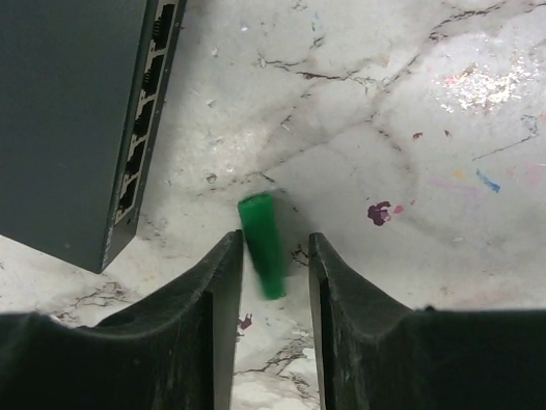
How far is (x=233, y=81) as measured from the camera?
0.129m

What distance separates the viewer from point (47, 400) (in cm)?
4.0

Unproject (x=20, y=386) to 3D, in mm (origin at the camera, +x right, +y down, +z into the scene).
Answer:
(-22, 16, 36)

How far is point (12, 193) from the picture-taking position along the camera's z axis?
5.37 inches

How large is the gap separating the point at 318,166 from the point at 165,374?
89 mm

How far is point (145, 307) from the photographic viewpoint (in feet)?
0.275

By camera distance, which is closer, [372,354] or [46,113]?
[372,354]

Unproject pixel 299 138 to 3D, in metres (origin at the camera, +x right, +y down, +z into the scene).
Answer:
(0.009, -0.022, 0.134)

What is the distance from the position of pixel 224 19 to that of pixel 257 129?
35mm

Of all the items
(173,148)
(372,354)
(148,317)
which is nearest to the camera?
(372,354)

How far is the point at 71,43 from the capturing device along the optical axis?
0.108m

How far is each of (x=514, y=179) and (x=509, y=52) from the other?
1.57 inches

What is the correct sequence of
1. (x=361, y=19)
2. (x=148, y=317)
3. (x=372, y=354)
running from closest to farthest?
(x=372, y=354) < (x=148, y=317) < (x=361, y=19)

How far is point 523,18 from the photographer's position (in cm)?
10.4

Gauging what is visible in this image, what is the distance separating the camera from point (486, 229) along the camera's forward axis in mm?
136

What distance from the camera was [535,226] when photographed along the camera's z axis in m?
0.131

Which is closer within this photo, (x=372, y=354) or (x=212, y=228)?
(x=372, y=354)

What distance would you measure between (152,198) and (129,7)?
7.4 cm

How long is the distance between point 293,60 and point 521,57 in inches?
2.56

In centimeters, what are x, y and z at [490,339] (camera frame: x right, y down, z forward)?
(1.7, 1.1, 3.1)

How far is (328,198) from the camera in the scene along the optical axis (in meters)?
0.142

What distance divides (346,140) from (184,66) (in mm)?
57

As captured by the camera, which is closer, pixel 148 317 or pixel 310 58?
pixel 148 317
